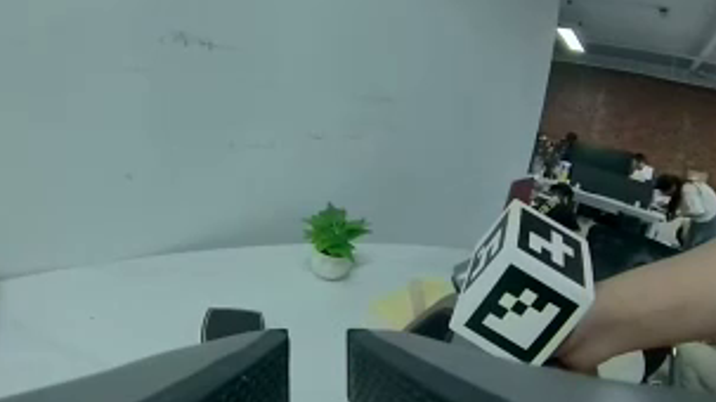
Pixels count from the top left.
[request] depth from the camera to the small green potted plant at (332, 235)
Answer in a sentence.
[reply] I'd say 19.8in.
